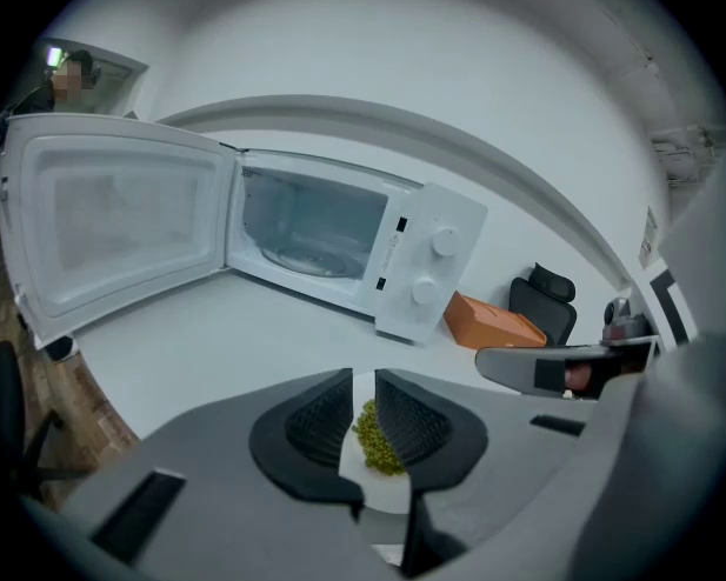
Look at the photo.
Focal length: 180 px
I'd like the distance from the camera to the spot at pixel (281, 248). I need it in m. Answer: approximately 0.430 m
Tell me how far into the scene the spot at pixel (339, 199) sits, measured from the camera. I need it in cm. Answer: approximately 49.3 cm
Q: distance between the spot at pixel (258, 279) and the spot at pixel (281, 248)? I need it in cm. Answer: approximately 11.3 cm
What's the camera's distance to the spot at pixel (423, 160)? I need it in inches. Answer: approximately 30.4 in
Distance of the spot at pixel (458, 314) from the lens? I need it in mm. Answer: approximately 393 mm
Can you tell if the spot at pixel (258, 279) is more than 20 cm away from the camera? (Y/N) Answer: Y
